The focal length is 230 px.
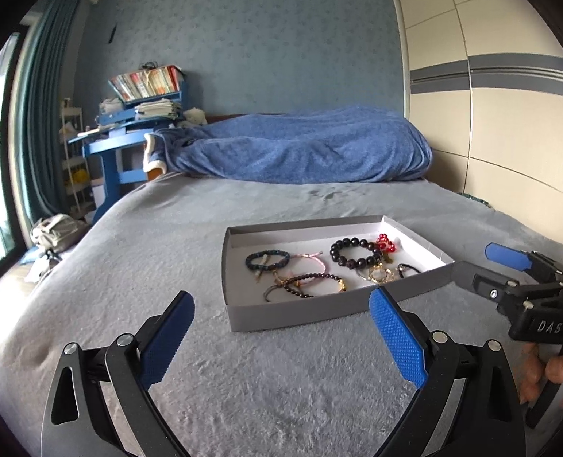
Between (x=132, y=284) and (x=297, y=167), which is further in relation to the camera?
(x=297, y=167)

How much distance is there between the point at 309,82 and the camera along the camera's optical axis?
1515mm

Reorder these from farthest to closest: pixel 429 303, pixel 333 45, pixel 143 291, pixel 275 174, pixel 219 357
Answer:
pixel 333 45 > pixel 275 174 > pixel 143 291 > pixel 429 303 > pixel 219 357

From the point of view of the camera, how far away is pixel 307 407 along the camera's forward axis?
0.125 meters

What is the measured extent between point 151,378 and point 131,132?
151.2cm

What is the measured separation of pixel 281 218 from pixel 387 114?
101.2 cm

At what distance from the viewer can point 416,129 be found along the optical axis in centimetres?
94.4

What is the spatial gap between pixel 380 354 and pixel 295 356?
0.078m

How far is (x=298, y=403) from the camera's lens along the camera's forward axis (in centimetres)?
13.0

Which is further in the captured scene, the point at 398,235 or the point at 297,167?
the point at 297,167

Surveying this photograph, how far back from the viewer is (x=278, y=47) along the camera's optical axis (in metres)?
1.364

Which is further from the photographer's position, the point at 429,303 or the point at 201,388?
the point at 429,303

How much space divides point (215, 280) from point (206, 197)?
1.396 feet

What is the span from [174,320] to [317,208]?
488 mm

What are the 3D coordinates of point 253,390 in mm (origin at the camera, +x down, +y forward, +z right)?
(126, 141, -22)

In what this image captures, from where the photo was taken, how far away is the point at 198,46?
49.74 inches

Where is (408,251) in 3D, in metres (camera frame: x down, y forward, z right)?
(0.039, 0.333, 0.212)

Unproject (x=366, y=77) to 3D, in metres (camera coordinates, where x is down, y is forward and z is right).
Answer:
(-1.318, 1.524, 0.738)

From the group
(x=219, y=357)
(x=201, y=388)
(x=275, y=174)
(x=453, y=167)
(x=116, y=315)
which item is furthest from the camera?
(x=453, y=167)

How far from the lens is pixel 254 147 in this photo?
962 millimetres

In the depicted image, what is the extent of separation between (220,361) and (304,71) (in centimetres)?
191.1

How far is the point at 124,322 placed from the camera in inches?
7.38

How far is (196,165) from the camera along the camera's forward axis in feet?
2.945
